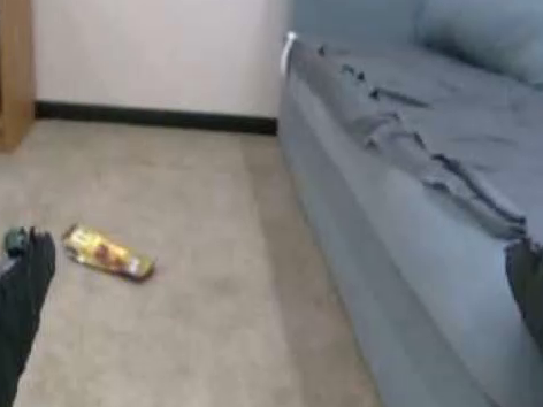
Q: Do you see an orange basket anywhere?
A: no
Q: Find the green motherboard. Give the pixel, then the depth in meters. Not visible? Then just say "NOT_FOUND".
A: NOT_FOUND
